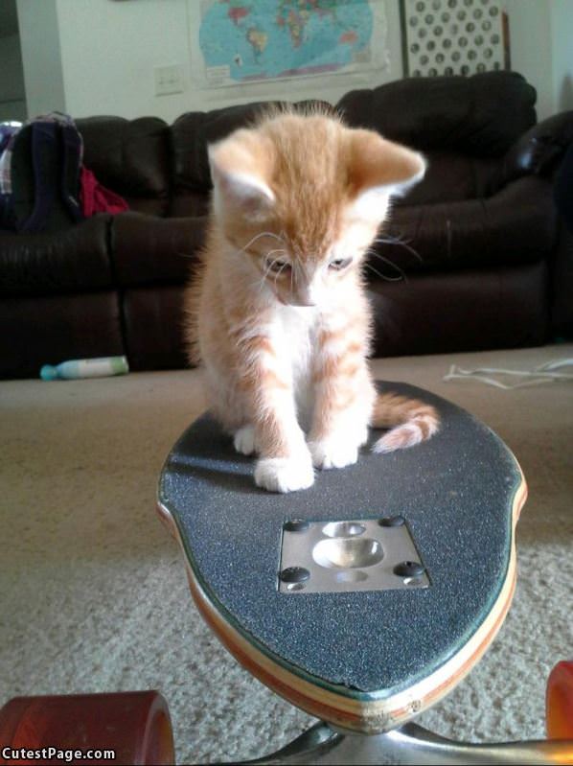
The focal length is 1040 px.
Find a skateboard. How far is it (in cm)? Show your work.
Pixel: (353, 567)
Edge pixels: (186, 561), (514, 572)
Span in pixels = √((514 − 186)² + (572 − 561)²) = 328 px
True span ≈ 19.1 cm
Depth = focal length × true span / span in pixels = 1040 × 19.1 / 328 = 60.6 cm
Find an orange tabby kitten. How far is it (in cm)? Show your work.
Pixel: (298, 295)
Edge pixels: (298, 114), (298, 488)
Span in pixels = 488 − 114 = 374 px
True span ≈ 26.1 cm
Depth = focal length × true span / span in pixels = 1040 × 26.1 / 374 = 72.6 cm
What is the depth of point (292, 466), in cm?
70.0
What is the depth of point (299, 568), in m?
0.608
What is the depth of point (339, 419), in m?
0.742
